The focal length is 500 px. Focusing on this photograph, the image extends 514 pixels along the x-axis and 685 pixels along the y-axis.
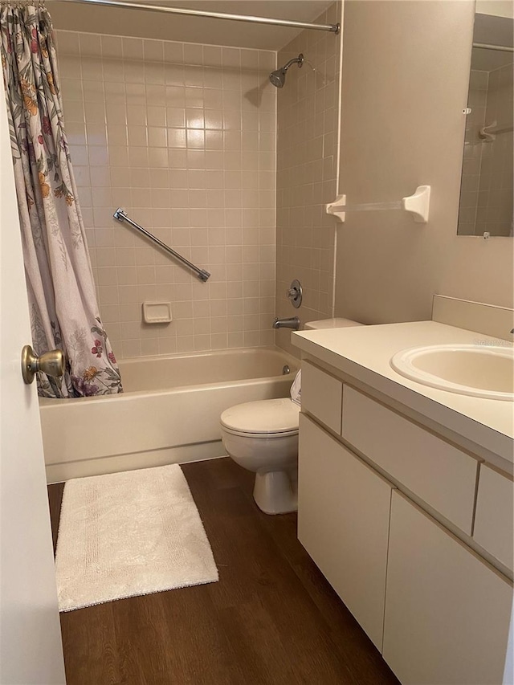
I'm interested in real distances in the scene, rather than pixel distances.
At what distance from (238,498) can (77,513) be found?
2.22 feet

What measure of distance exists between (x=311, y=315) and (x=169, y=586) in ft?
5.12

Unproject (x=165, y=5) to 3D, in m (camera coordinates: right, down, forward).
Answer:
(-0.42, -1.57, 2.33)

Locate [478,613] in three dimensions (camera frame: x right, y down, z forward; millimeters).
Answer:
(421, 515, 951)

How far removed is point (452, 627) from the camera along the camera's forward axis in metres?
1.02

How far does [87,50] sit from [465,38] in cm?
198

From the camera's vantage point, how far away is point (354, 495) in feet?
4.46

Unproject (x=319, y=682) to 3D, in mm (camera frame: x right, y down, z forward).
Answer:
(167, 912, 1341)

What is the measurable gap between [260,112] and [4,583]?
285 cm

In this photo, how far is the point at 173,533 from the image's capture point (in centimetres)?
195

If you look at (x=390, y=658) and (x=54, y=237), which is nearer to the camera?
(x=390, y=658)

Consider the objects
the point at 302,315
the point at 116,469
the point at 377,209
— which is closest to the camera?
the point at 377,209

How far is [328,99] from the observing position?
2.37 meters

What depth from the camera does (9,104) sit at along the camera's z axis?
2.14 m

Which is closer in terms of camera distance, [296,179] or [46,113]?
[46,113]

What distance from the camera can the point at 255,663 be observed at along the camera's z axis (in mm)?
1396

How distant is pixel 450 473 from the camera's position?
0.99 m

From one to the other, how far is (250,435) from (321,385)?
544 mm

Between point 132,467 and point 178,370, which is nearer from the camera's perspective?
point 132,467

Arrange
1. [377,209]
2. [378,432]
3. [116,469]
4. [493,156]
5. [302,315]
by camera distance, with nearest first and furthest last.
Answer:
[378,432] → [493,156] → [377,209] → [116,469] → [302,315]

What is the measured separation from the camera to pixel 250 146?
9.84ft

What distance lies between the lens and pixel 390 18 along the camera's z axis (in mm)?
1871

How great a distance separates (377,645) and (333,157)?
1981 millimetres
